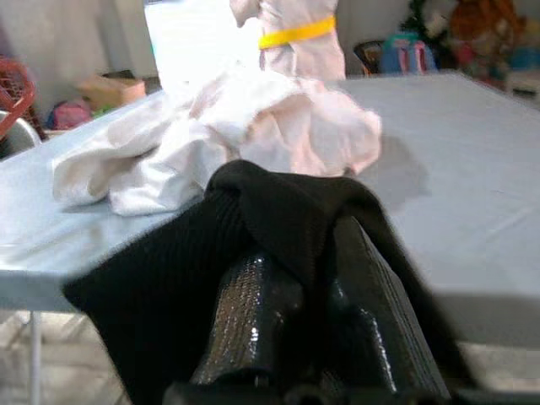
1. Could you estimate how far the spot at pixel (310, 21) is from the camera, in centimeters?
About 104.9cm.
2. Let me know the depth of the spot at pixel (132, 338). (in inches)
About 3.0in.
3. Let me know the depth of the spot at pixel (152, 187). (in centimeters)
About 29.7cm.
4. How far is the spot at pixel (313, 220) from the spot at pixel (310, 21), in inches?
About 44.4in.
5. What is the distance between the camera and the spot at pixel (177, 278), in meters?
About 0.069m.
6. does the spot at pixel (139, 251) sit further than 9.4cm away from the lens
Nope.
